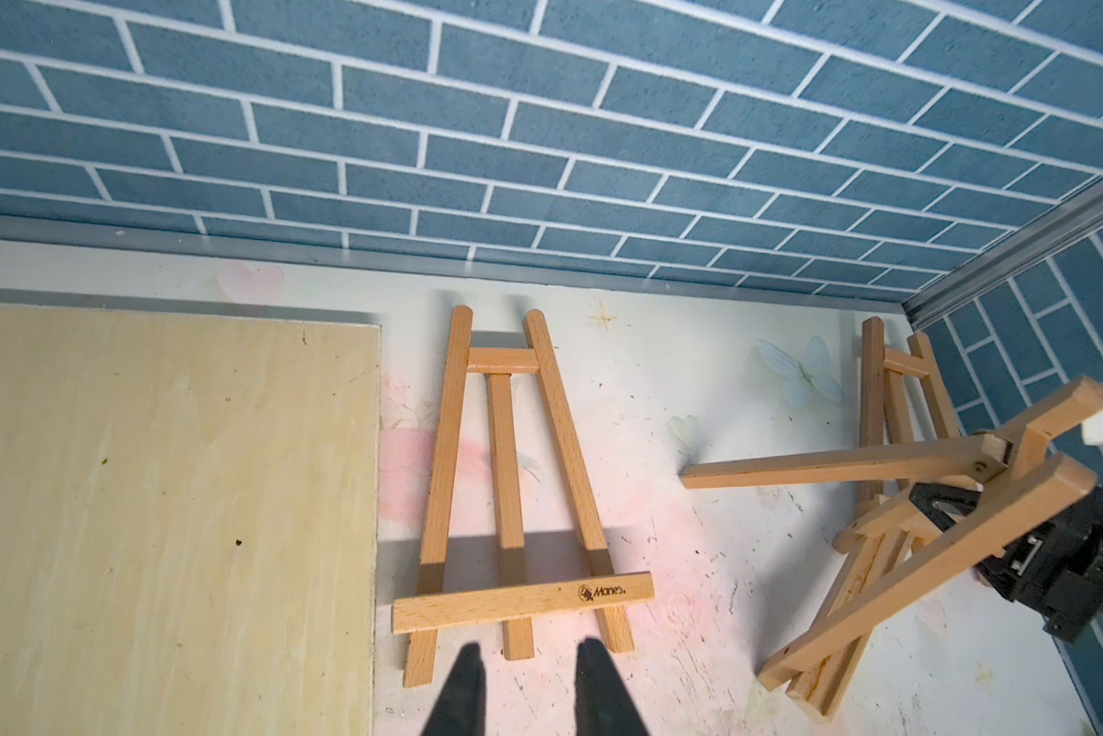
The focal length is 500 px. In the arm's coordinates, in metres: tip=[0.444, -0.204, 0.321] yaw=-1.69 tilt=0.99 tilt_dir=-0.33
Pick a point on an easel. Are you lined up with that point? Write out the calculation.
Easel: at (430, 612)
Where the gripper would land if lowered vertically: (397, 649)
Offset right in the picture ≈ 0.015 m
Offset up in the picture ≈ 0.020 m
Picture right, in the arm's axes = (cos(yaw), sin(yaw)) = (cos(-1.69), sin(-1.69)) = (-0.119, -0.993)
Picture up, in the arm's axes = (-sin(yaw), cos(yaw)) = (0.993, -0.119)
Move = offset right × picture right + offset up × picture up = 0.015 × (-0.119, -0.993) + 0.020 × (0.993, -0.119) = (0.018, -0.017) m
New position = tip + move = (0.444, -0.204) + (0.018, -0.017) = (0.462, -0.221) m
Length of the move = √(0.018² + (-0.017)²) = 0.025 m
Lined up (within 0.02 m)? 0.025 ≥ 0.02, so no
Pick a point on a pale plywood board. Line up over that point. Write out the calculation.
Pale plywood board: at (81, 450)
Where the gripper would land if lowered vertically: (397, 649)
Offset right in the picture ≈ -0.225 m
Offset up in the picture ≈ 0.112 m
Picture right, in the arm's axes = (cos(yaw), sin(yaw)) = (cos(-1.69), sin(-1.69)) = (-0.119, -0.993)
Picture up, in the arm's axes = (-sin(yaw), cos(yaw)) = (0.993, -0.119)
Move = offset right × picture right + offset up × picture up = -0.225 × (-0.119, -0.993) + 0.112 × (0.993, -0.119) = (0.138, 0.210) m
New position = tip + move = (0.444, -0.204) + (0.138, 0.210) = (0.582, 0.006) m
Length of the move = √(0.138² + 0.210²) = 0.251 m
Lined up to begin with (within 0.02 m)? 0.251 ≥ 0.02, so no
